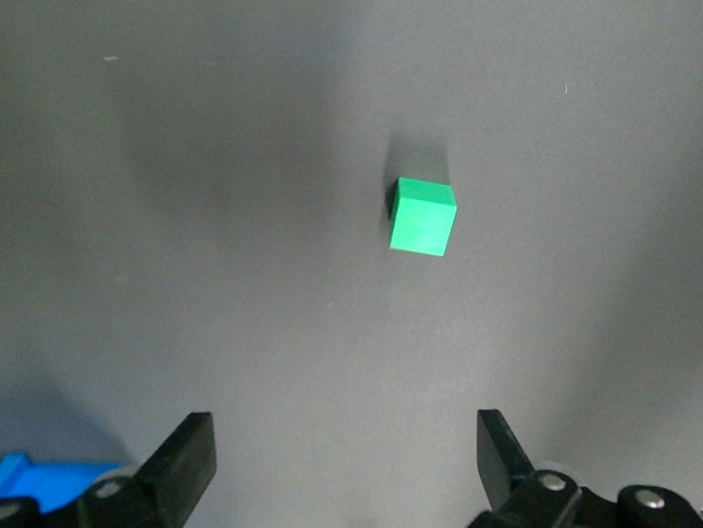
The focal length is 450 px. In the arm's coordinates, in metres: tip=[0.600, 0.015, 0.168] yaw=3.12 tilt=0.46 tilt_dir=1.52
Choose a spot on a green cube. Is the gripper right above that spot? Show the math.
Green cube: pixel (424, 207)
Going straight down, the gripper lands at: (362, 228)
Gap right in the picture ≈ 0.038 m
Gap up in the picture ≈ 0.031 m
Picture right, in the arm's axes = (cos(yaw), sin(yaw)) = (cos(3.12), sin(3.12)) = (-1.000, 0.022)
Picture up, in the arm's axes = (-sin(yaw), cos(yaw)) = (-0.022, -1.000)
Move = gap right · picture right + gap up · picture up = 0.038 · (-1.000, 0.022) + 0.031 · (-0.022, -1.000) = (-0.039, -0.030) m
Goal = tip + move = (0.600, 0.015) + (-0.039, -0.030) = (0.561, -0.015) m
Distance to move = √((-0.039)² + (-0.030)²) = 0.049 m
Lined up (within 0.02 m)? 0.049 ≥ 0.02, so no
